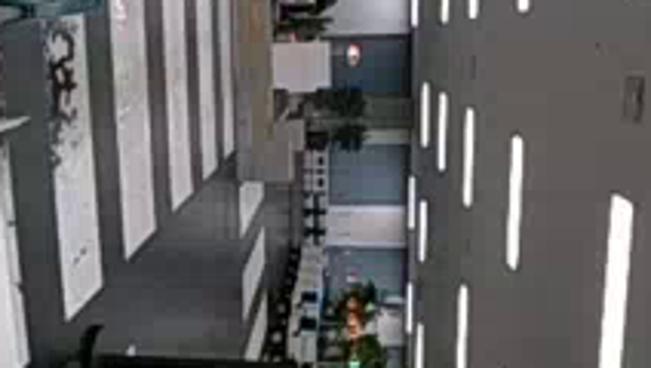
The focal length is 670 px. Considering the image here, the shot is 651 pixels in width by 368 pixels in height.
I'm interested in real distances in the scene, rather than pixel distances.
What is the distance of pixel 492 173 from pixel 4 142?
245.88 inches

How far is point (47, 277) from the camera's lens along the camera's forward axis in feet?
7.66

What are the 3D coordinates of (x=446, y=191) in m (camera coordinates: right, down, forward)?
(1.734, 0.104, 10.323)

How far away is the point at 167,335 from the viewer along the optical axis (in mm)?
4034

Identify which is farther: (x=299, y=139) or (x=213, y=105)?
(x=299, y=139)

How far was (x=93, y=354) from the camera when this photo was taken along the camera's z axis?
2.71 m

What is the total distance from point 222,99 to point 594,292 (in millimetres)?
3219

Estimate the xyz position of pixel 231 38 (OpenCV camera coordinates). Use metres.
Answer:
(-0.912, -1.405, 6.309)

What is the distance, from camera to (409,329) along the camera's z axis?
12957 millimetres

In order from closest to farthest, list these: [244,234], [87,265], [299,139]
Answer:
[87,265], [244,234], [299,139]

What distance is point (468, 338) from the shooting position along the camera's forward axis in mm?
8585

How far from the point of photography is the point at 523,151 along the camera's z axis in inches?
248.47

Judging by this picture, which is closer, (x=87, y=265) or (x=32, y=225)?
(x=32, y=225)

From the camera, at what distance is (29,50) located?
7.074ft

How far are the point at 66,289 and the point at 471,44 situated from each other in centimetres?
714.2

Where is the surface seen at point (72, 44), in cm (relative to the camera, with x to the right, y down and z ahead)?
(-100.6, -55.7, 250.9)

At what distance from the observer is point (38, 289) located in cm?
225.9

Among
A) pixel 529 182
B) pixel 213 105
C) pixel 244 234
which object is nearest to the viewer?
pixel 213 105

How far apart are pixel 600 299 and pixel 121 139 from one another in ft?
10.46

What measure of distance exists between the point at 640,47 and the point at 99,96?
2954mm

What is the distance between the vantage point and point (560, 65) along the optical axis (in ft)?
17.42

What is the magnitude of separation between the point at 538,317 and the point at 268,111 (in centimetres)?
356.8

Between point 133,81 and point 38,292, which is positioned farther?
point 133,81
